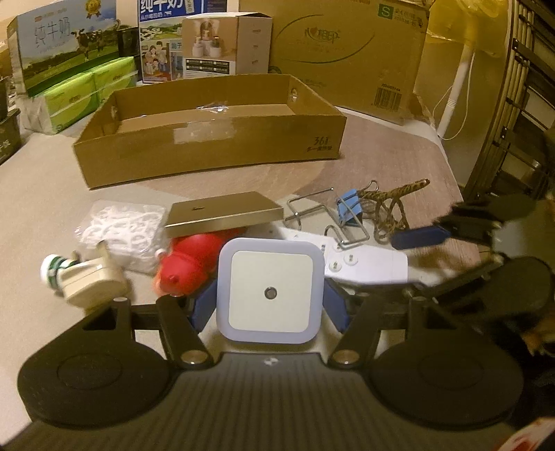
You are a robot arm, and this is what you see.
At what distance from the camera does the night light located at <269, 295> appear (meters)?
0.128 m

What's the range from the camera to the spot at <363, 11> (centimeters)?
34.4 cm

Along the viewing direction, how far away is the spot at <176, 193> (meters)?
0.265 m

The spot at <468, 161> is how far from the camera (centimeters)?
82.5 cm

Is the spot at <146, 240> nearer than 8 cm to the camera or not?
no

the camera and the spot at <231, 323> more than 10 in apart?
no

